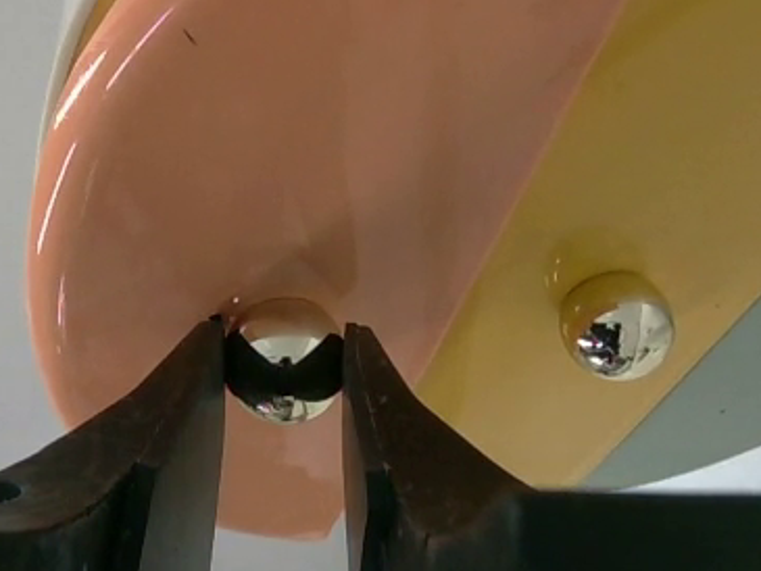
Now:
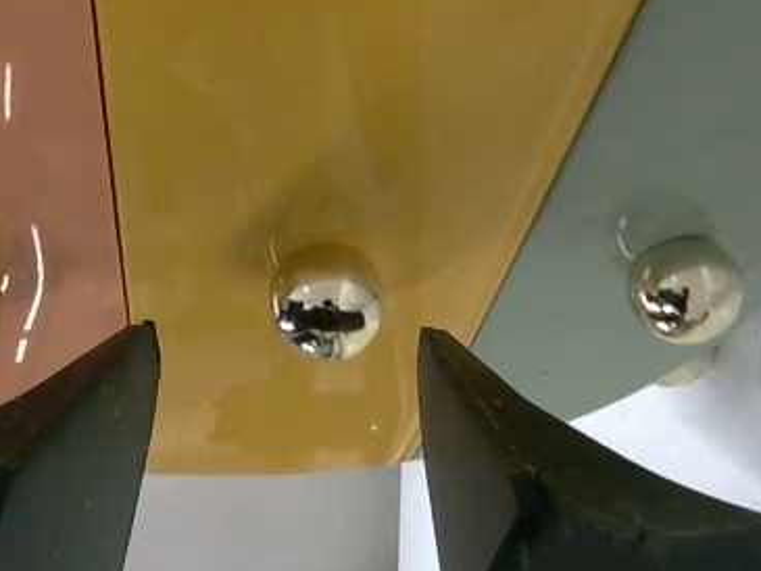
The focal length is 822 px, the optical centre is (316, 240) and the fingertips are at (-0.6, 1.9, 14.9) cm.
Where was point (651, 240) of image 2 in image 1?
out of view
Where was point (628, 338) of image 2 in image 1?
out of view
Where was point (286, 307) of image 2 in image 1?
[589, 330]
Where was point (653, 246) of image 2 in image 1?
out of view
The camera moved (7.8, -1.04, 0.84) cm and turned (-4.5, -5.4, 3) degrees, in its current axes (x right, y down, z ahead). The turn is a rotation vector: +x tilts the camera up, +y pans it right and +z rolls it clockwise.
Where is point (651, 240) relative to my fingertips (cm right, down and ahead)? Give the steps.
Match in image 1: out of view, so can't triangulate
Depth ≈ 16.8 cm
Right of the camera = (x - centre x) * depth / focal length = (651 - 316) * 16.8 / 822 = 6.8 cm
Down from the camera = (y - centre y) * depth / focal length = (240 - 240) * 16.8 / 822 = 0.0 cm
From the fingertips = (right, down, depth) - fingertips = (6.8, 0.0, 16.8) - (-0.6, 1.9, 14.9) = (7.4, -1.9, 1.9) cm
Between the fingers? no
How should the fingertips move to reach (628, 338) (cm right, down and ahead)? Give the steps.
Match in image 1: out of view, so can't triangulate
Depth ≈ 19.6 cm
Right of the camera = (x - centre x) * depth / focal length = (628 - 316) * 19.6 / 822 = 7.4 cm
Down from the camera = (y - centre y) * depth / focal length = (338 - 240) * 19.6 / 822 = 2.3 cm
From the fingertips = (right, down, depth) - fingertips = (7.4, 2.3, 19.6) - (-0.6, 1.9, 14.9) = (8.0, 0.4, 4.7) cm
Between the fingers? no
